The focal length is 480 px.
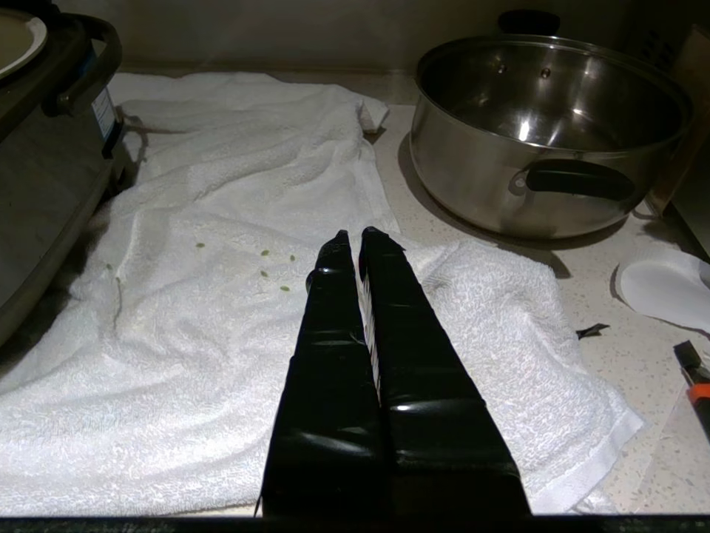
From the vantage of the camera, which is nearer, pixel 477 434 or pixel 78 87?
pixel 477 434

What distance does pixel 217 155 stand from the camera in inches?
20.40

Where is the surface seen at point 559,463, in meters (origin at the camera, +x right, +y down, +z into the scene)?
(0.119, 0.116, 0.286)

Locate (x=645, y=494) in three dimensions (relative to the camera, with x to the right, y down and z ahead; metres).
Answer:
(0.185, 0.146, 0.315)

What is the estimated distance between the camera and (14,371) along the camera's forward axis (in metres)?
0.331

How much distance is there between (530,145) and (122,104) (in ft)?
1.624

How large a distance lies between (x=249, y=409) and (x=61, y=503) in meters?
0.123

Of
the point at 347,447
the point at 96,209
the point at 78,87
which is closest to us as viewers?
the point at 347,447

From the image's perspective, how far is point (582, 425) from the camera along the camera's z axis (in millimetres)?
293

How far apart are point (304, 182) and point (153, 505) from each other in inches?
13.25

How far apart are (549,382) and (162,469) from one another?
247 millimetres

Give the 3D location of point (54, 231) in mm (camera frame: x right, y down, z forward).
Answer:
(-227, -26, 344)

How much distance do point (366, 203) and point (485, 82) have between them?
215 millimetres

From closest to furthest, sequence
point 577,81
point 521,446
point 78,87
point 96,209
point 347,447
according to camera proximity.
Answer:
point 347,447, point 521,446, point 78,87, point 96,209, point 577,81

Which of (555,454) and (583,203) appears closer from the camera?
(555,454)

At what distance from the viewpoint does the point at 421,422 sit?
7.7 cm

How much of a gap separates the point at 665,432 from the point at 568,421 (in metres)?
0.110

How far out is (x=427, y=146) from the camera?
1.526 ft

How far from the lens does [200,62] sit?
66.5 cm

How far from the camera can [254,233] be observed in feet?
1.439

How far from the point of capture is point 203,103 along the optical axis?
595 mm

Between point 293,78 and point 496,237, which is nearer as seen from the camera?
point 496,237

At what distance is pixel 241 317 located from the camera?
377 millimetres
